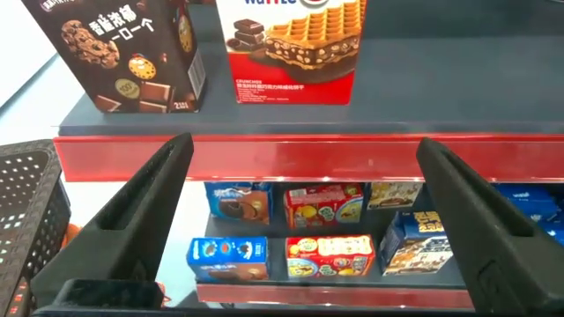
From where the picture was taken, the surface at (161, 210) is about 9.6 cm away.
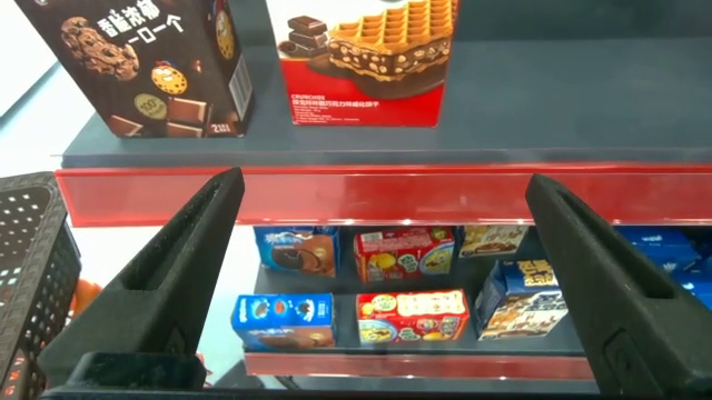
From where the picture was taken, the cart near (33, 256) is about 24.9 cm away.
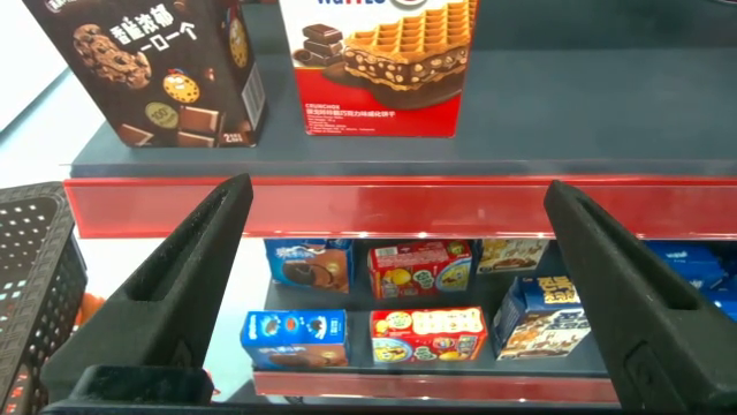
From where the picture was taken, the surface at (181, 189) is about 21.6 cm away.
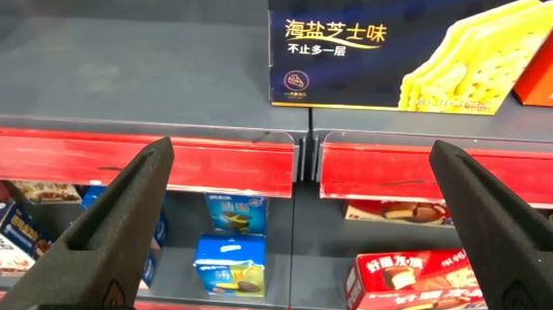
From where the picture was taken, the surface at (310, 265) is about 59.9 cm away.
